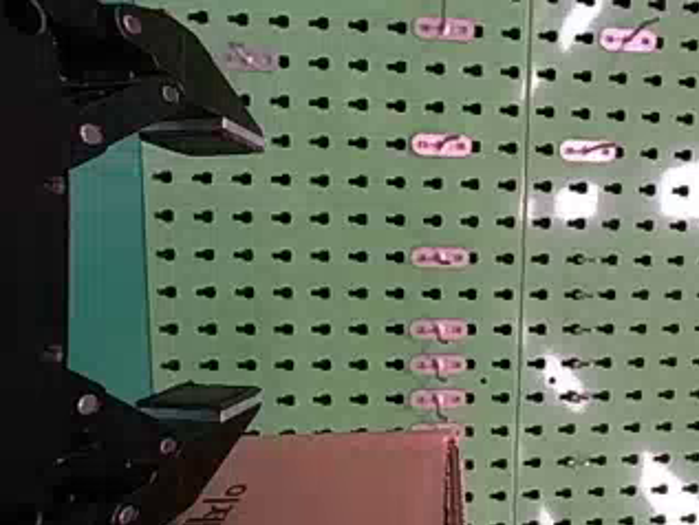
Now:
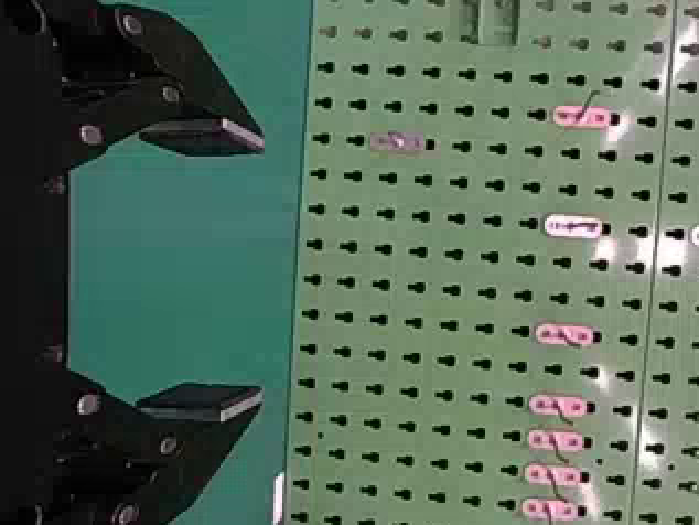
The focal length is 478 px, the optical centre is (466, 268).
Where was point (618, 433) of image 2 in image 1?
[500, 352]
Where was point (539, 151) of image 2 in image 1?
[402, 66]
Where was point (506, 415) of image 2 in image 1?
[387, 346]
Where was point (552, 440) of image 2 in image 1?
[435, 364]
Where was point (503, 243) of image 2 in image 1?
[371, 166]
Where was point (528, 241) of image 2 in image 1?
[396, 163]
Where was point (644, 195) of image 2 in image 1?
[513, 110]
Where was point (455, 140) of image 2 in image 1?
[311, 56]
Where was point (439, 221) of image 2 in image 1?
[301, 145]
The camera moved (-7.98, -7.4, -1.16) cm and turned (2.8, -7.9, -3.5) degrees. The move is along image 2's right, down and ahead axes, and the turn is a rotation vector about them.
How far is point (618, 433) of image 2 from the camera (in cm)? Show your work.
Match in image 1: (500, 352)
Lens distortion: small
With the camera's turn undone = (500, 352) rotated by (-2.8, 7.9, 3.5) degrees = (562, 382)
Disparity in x = 562 − 618 = -56 px
Pixels from centre = 562 − 466 = 96 px
Depth = (focal length × move right − pixels from centre × move ahead) / disparity = (478 × (-7.98) − 96 × (-1.16)) / (-56) = (-3814.44 − (-111.36)) / (-56) = -3703.08 / (-56) = 66.1 cm
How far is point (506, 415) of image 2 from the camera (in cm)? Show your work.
Match in image 1: (387, 346)
Lens distortion: small
With the camera's turn undone = (387, 346) rotated by (-2.8, 7.9, 3.5) degrees = (448, 366)
Disparity in x = 448 − 506 = -58 px
Pixels from centre = 448 − 466 = -18 px
Depth = (focal length × move right − pixels from centre × move ahead) / disparity = (478 × (-7.98) − (-18) × (-1.16)) / (-58) = (-3814.44 − 20.88) / (-58) = -3835.32 / (-58) = 66.1 cm
